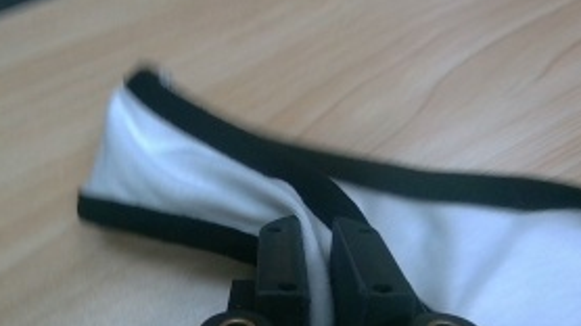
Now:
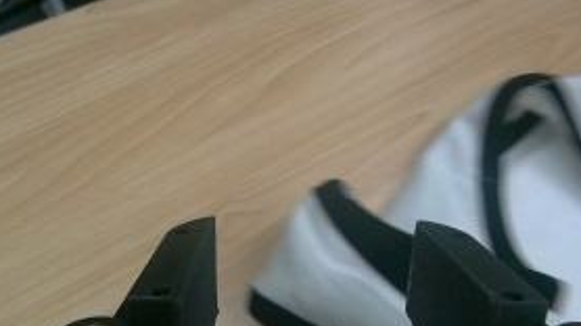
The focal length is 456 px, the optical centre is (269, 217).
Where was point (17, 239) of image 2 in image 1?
[83, 317]
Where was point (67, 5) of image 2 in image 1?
out of view
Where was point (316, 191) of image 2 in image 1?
moved
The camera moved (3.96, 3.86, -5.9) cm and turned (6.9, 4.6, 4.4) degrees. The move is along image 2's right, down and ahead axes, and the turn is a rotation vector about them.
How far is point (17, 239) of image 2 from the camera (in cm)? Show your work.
Match in image 1: (83, 317)
Lens distortion: small
Corrected for the turn = (83, 317) rotated by (-6.9, -4.6, -4.4) degrees = (42, 398)
Parallax in y = 398 - 239 = 159 px
Pixels from centre = 398 - 217 = 181 px
Depth = (focal length · move down - pixels from centre · move ahead) / parallax = (456 · 3.86 - 181 · (-5.9)) / 159 = (1760.16 - (-1067.9)) / 159 = 2828.06 / 159 = 17.8 cm
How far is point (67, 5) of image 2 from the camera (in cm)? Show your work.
Match in image 1: out of view, so can't triangulate
Depth ≈ 157.6 cm
